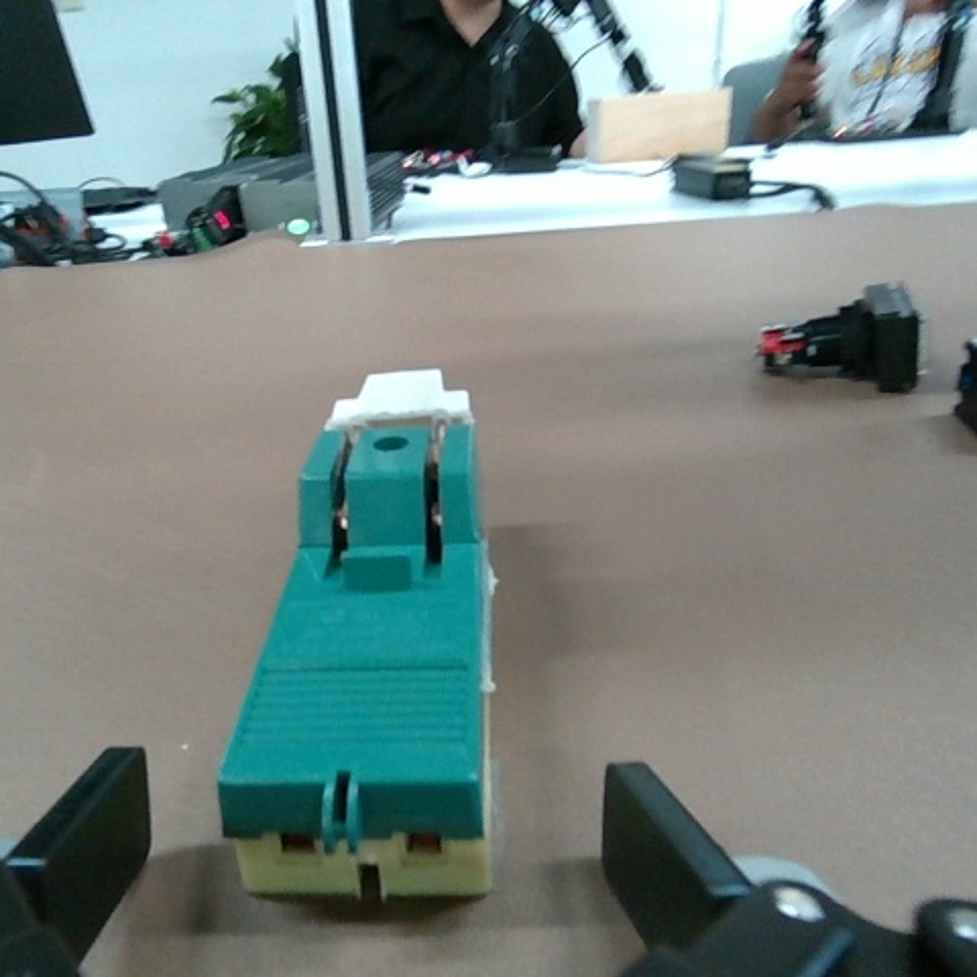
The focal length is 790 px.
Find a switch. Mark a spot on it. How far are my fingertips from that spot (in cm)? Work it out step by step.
Where the fingertips would meet: at (380, 795), depth ≈ 16.4 cm
Switch: at (367, 695), depth ≈ 13.9 cm
Forward = object depth − fingertip depth = 13.9 − 16.4 = -2.5 cm
Right of the fingertips ≈ -0.1 cm
Down from the fingertips ≈ -2.7 cm
Distance = √(forward² + right² + down²) = √((-2.5)² + (-0.1)² + (-2.7)²) = 3.7 cm
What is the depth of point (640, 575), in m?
0.221
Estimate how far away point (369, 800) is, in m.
0.125
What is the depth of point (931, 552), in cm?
21.9
